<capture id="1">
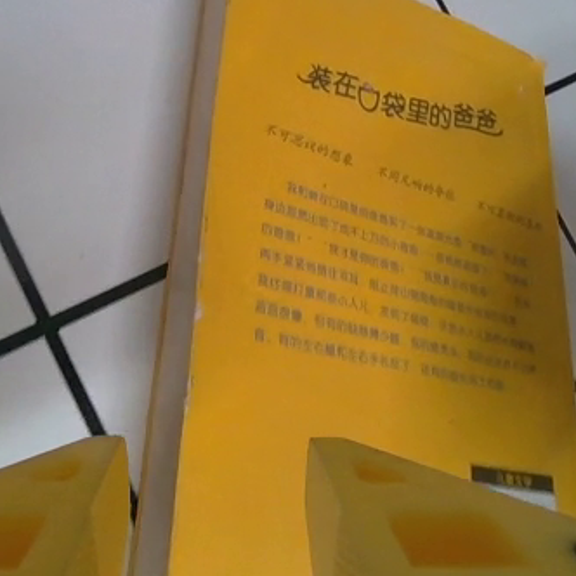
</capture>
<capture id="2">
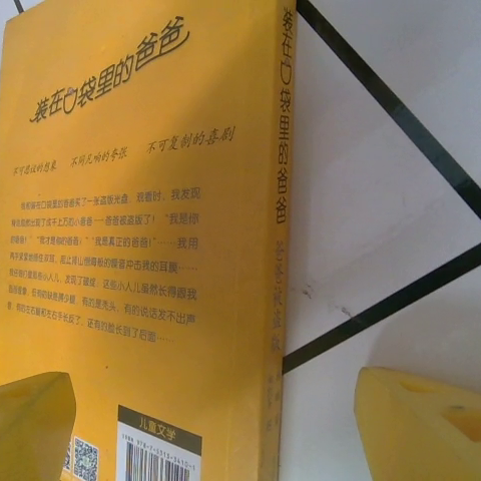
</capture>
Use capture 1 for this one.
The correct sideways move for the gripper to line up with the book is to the right.
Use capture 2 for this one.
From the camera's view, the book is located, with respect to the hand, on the left.
